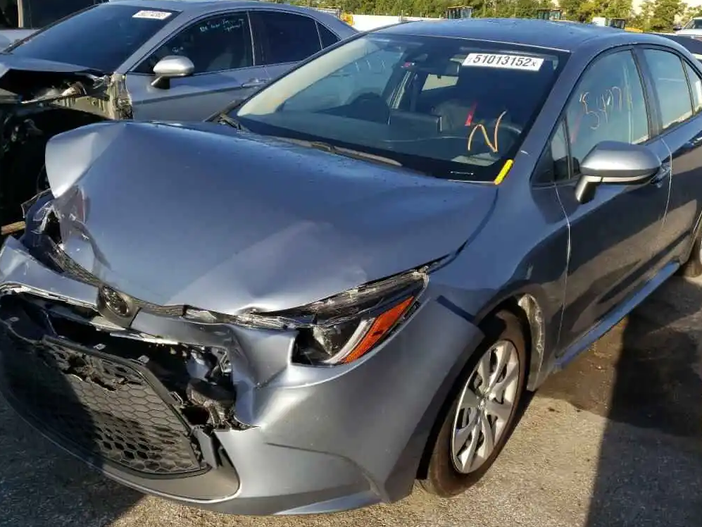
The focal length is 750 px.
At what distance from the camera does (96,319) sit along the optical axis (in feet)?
7.93

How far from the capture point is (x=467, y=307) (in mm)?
2432

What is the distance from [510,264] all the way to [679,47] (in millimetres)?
2916

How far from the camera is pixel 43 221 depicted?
2815 mm

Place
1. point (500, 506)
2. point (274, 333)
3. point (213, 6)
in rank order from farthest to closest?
point (213, 6) > point (500, 506) > point (274, 333)

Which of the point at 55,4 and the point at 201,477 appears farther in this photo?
the point at 55,4

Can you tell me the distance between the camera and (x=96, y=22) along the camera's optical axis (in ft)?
21.0

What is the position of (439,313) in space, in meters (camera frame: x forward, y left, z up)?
(2.34, -0.28, -0.16)

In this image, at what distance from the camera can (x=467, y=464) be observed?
2.77 m

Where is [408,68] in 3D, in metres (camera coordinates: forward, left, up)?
(3.67, -0.28, 0.95)

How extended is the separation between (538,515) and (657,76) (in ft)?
8.55

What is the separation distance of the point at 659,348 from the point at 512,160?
1927mm

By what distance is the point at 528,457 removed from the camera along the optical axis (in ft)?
10.2

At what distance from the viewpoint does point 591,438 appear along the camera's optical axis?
328 cm

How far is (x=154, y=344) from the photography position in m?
2.35

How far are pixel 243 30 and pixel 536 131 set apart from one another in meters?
4.18

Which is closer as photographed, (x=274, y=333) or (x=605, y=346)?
(x=274, y=333)

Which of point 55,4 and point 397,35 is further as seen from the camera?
point 55,4

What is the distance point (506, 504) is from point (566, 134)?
4.99 feet

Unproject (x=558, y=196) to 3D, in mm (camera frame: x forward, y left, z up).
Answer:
(2970, -833, 267)

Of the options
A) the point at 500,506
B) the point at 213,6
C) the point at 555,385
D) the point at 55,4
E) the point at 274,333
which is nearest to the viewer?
the point at 274,333

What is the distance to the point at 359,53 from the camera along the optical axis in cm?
395

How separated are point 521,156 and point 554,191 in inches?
8.1
